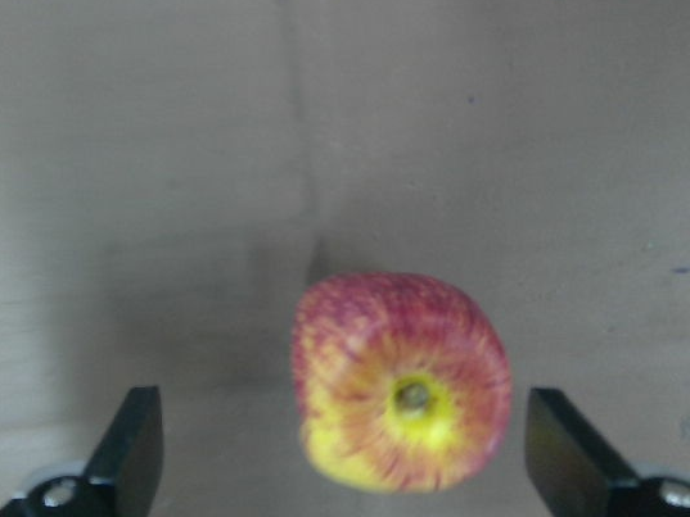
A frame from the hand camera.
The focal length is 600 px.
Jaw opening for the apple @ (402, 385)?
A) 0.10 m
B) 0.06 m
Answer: B)
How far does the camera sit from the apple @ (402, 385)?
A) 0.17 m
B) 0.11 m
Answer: A)
